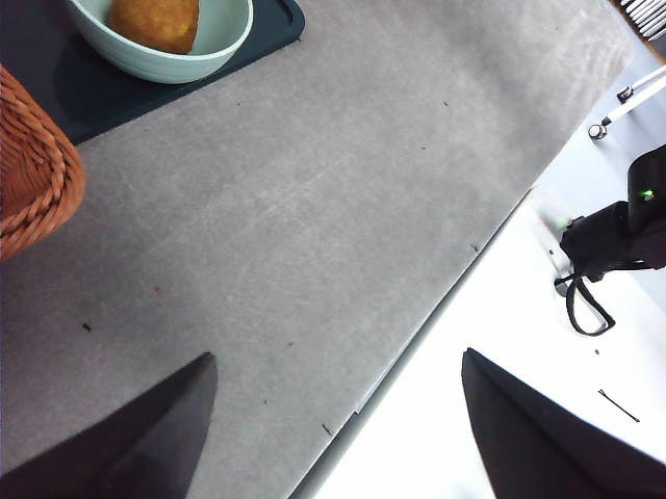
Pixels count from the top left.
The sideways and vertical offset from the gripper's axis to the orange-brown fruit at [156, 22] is 12.0cm left and 10.2cm up.
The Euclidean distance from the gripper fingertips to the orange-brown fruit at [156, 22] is 28.3cm.
